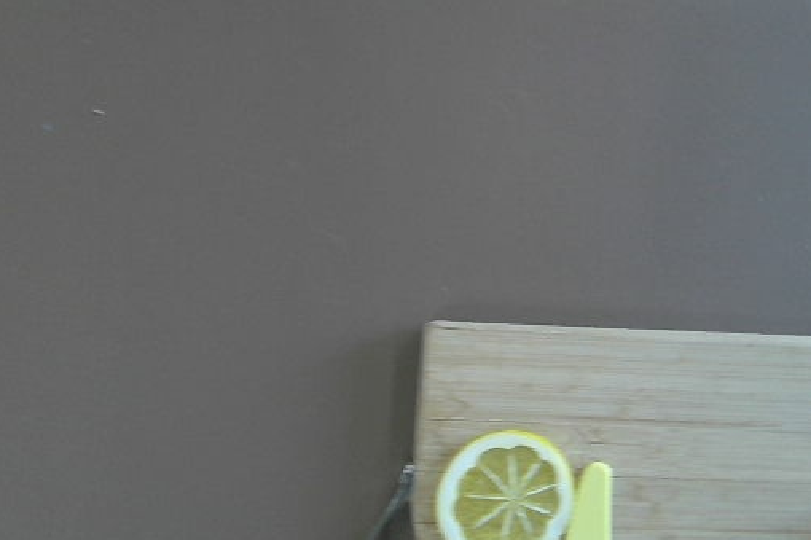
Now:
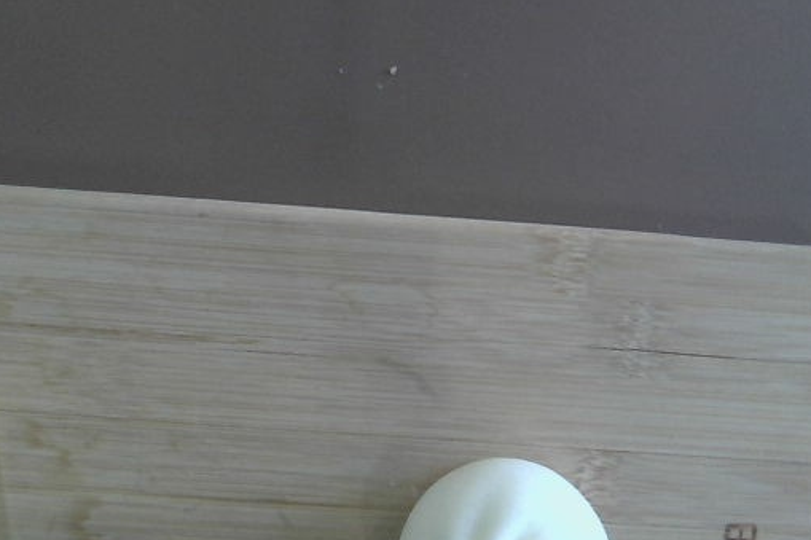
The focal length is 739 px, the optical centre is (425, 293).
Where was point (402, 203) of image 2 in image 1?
out of view
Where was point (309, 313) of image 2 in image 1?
[810, 405]
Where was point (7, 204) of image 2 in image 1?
[630, 341]
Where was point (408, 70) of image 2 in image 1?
out of view
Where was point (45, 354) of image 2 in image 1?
[648, 438]
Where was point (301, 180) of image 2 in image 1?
[780, 318]
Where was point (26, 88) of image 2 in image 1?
[613, 262]
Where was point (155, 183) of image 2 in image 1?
[689, 322]
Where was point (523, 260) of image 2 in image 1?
out of view
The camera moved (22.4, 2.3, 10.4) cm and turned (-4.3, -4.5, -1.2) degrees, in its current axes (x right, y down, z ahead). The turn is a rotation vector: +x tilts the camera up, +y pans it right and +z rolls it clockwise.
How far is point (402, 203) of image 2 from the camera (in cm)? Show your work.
Same point in image 1: out of view, so can't triangulate
Estimated depth ~ 22.1 cm
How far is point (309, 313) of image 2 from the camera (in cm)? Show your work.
Same point in image 1: (810, 405)
Lens distortion: small
Corrected for the turn = (810, 405) rotated by (4.3, 4.5, 1.2) degrees = (881, 361)
Parallax in x = 881 - 309 = 572 px
Pixels from centre = 881 - 425 = 456 px
Depth = (focal length * move right - pixels from centre * move ahead) / parallax = (739 * 22.4 - 456 * 10.4) / 572 = (16553.6 - 4742.4) / 572 = 11811.2 / 572 = 20.6 cm
